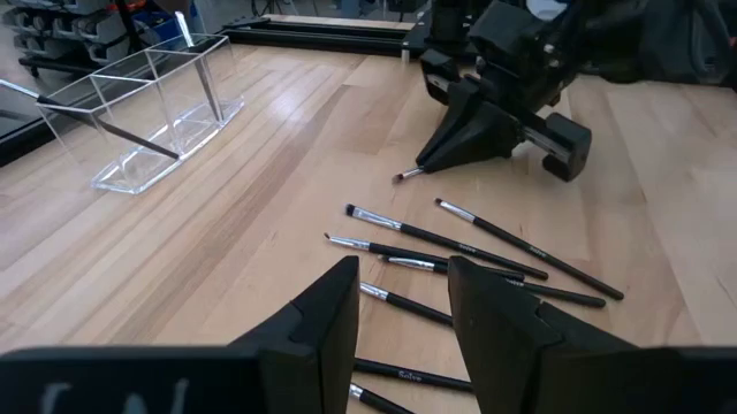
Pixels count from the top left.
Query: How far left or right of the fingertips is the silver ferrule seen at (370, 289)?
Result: Left: 11 millimetres
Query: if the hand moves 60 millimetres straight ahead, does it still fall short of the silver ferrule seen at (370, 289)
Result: Yes
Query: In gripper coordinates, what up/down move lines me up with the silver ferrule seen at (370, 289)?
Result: Down: 70 millimetres
